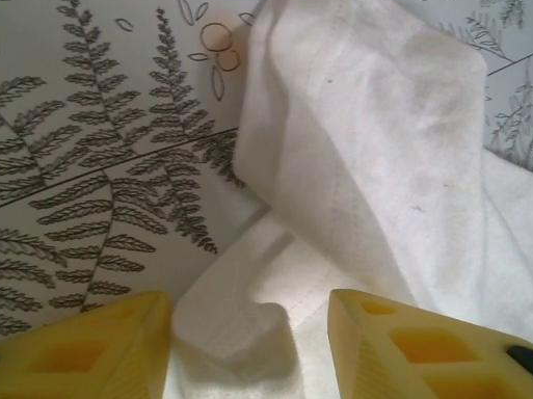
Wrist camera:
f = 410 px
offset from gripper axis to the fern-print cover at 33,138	left by 4.5 centimeters / up by 3.9 centimeters
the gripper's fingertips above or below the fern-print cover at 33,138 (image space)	below
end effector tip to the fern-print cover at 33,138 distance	6.0 centimeters
